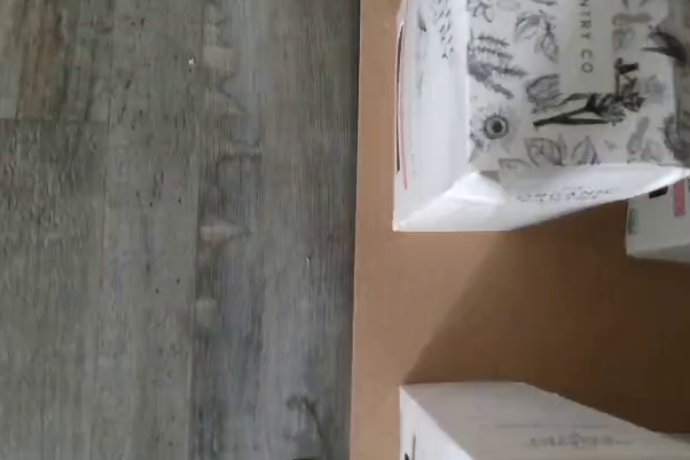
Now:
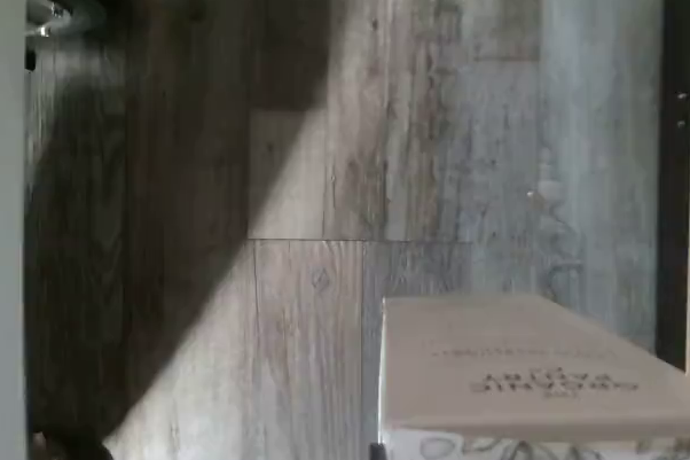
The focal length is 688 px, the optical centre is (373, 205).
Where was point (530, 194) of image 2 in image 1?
[192, 63]
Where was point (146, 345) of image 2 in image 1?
out of view
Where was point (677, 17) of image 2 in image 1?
out of view
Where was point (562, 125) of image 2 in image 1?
out of view
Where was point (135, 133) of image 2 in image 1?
out of view
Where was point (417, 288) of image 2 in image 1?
[30, 183]
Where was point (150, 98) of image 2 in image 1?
out of view
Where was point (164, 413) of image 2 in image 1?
out of view
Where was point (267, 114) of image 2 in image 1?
out of view
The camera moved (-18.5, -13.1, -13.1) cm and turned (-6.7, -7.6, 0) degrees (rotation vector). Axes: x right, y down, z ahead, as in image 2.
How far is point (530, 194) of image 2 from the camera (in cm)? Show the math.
Match in image 1: (192, 63)
Lens distortion: small
With the camera's turn undone = (192, 63) rotated by (6.7, 7.6, 0) degrees = (283, -19)
Parallax in x = 283 − 530 = -247 px
Pixels from centre = 283 − 373 = -90 px
Depth = (focal length × move right − pixels from centre × move ahead) / parallax = (688 × (-18.5) − (-90) × (-13.1)) / (-247) = (-12728 − 1179) / (-247) = -13907 / (-247) = 56.3 cm
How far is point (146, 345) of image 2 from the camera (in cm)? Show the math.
Match in image 1: out of view, so can't triangulate
Depth ≈ 57.0 cm
